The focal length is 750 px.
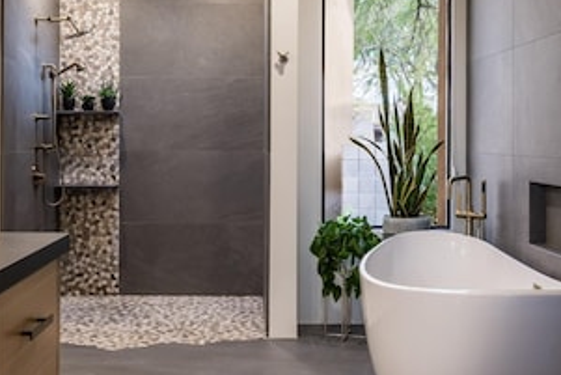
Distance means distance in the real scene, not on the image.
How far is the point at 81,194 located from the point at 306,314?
204 centimetres

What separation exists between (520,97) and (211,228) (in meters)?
2.68

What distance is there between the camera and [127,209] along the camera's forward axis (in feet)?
18.8

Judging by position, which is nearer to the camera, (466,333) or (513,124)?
(466,333)

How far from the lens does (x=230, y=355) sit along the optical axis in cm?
431

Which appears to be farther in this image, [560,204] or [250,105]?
[250,105]

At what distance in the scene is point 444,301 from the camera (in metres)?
2.98

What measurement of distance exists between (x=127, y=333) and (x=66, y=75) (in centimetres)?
213

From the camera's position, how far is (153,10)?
5657 millimetres

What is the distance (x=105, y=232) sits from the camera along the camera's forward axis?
18.9ft

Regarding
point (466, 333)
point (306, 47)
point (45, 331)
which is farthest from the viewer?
point (306, 47)

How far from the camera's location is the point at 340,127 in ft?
16.2

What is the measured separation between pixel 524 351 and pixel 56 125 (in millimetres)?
3922

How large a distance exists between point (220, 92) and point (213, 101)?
0.09 meters

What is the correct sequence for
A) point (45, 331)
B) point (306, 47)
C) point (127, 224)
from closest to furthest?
1. point (45, 331)
2. point (306, 47)
3. point (127, 224)

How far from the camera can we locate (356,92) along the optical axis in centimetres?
494

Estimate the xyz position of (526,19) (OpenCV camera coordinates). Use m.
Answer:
(1.26, -0.86, 3.83)

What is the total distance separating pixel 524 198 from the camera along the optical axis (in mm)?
3930

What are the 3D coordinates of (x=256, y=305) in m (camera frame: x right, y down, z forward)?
(-0.18, 0.86, 5.55)

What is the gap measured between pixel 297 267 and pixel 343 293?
1.11 feet

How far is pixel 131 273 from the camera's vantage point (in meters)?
5.77

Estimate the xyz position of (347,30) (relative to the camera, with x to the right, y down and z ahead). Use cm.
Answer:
(44, -104, 490)

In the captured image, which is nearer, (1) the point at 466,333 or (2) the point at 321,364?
(1) the point at 466,333
